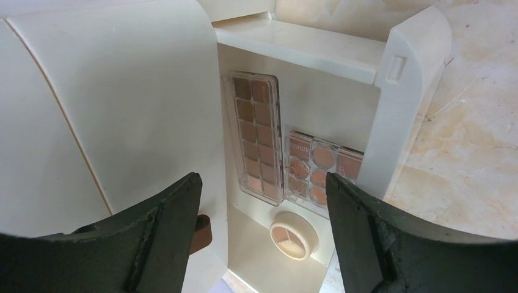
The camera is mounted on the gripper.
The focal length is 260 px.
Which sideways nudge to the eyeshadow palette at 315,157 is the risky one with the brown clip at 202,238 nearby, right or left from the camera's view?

Left.

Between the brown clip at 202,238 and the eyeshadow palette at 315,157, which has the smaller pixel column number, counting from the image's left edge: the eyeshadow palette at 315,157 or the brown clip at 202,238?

The brown clip.

